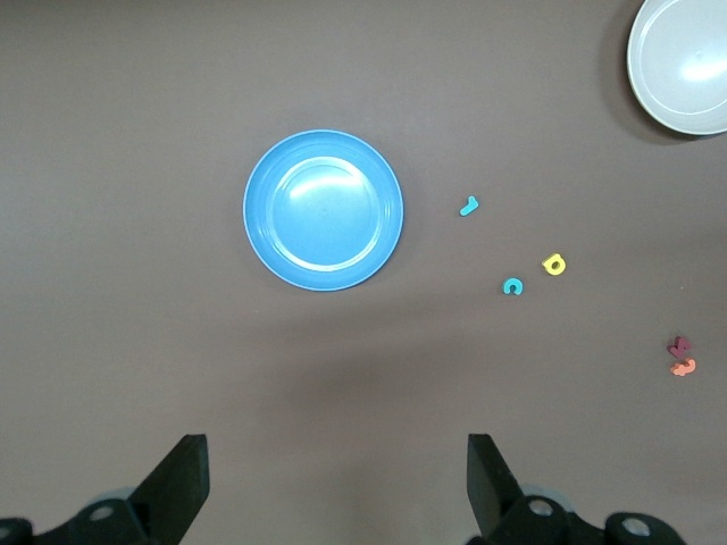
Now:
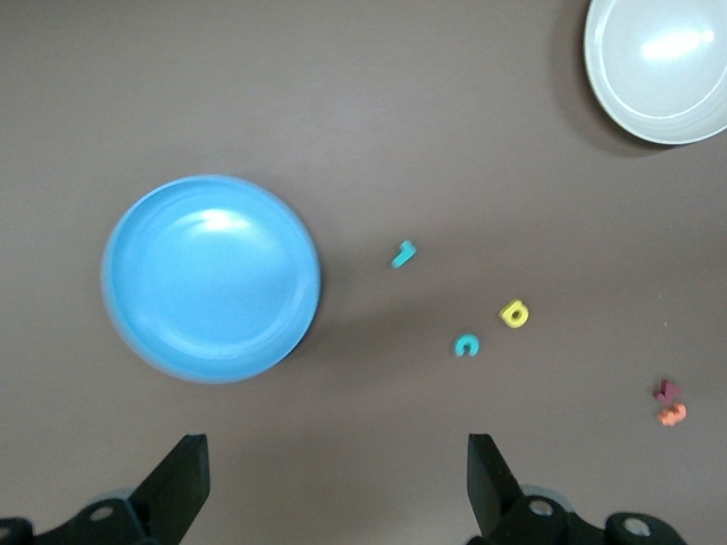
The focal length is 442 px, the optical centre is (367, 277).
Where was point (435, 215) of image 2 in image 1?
[497, 177]
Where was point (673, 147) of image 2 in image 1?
[696, 137]
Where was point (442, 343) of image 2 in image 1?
[493, 282]
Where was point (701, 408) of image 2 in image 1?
[708, 364]
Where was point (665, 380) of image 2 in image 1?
[678, 337]
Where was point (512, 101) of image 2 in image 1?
[566, 93]
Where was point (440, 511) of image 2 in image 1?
[477, 427]
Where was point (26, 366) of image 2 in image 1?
[172, 266]
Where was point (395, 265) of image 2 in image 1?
[461, 214]
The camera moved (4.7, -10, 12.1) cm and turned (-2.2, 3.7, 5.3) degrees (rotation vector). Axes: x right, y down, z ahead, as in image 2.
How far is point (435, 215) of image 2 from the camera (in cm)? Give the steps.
Same point in image 1: (497, 177)
Lens distortion: small
Without the rotation = (497, 177) rotated by (2.2, -3.7, -5.3) degrees = (457, 151)
Parallax in y = 151 - 215 = -64 px
Pixels from centre = 151 - 277 = -126 px
Depth = (focal length * move down - pixels from centre * move ahead) / parallax = (442 * (-10) - (-126) * 12.1) / (-64) = (-4420 - (-1524.6)) / (-64) = -2895.4 / (-64) = 45.2 cm
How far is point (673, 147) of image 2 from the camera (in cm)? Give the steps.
Same point in image 1: (696, 137)
Lens distortion: small
Without the rotation = (696, 137) rotated by (2.2, -3.7, -5.3) degrees = (643, 97)
Parallax in y = 97 - 147 = -50 px
Pixels from centre = 97 - 277 = -180 px
Depth = (focal length * move down - pixels from centre * move ahead) / parallax = (442 * (-10) - (-180) * 12.1) / (-50) = (-4420 - (-2178)) / (-50) = -2242 / (-50) = 44.8 cm
